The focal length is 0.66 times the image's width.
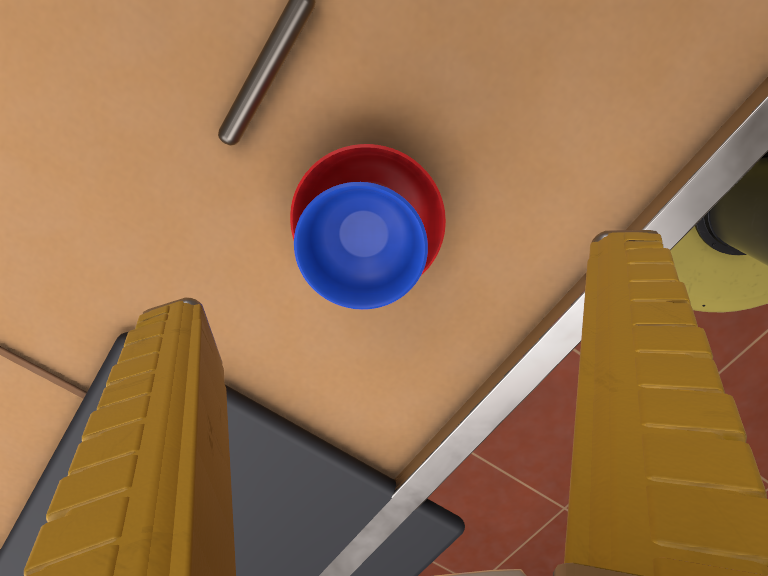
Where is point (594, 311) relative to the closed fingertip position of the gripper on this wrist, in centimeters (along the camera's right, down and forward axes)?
(4.3, 0.0, -5.3)

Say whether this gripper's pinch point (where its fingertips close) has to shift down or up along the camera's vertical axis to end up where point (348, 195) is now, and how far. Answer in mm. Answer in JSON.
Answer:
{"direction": "up", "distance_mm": 67}

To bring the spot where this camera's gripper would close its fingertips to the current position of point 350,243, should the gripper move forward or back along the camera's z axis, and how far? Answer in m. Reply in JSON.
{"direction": "forward", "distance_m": 0.194}

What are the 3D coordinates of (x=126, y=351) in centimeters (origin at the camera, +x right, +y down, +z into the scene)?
(-6.7, 1.6, 13.4)

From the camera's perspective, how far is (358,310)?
44.2 centimetres

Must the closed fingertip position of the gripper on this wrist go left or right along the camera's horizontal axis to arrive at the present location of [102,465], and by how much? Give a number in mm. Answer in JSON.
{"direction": "left", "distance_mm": 53}

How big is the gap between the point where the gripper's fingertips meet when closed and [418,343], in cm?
28.9

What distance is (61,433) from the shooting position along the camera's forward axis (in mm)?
506

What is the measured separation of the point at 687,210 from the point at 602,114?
0.310 feet

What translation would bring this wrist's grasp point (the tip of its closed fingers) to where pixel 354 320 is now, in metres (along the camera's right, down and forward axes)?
(-0.029, 0.023, 0.278)

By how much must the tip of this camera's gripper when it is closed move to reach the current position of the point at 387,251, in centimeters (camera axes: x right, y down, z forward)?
(-0.1, -3.1, 19.4)

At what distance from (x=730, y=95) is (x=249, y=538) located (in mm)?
570

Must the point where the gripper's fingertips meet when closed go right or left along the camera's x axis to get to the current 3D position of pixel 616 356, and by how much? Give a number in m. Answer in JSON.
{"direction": "right", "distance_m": 0.039}

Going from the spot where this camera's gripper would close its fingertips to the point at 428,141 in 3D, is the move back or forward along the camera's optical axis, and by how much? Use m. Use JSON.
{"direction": "forward", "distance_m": 0.217}

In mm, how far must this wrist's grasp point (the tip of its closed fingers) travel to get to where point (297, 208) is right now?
216

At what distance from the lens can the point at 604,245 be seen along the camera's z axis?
0.476 ft

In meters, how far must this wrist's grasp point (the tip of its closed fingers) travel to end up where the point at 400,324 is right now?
0.279

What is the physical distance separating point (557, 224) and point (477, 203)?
6.6cm

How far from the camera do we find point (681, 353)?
0.300 ft

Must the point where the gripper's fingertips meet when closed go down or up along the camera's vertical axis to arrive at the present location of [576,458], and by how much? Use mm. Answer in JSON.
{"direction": "down", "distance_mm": 20}
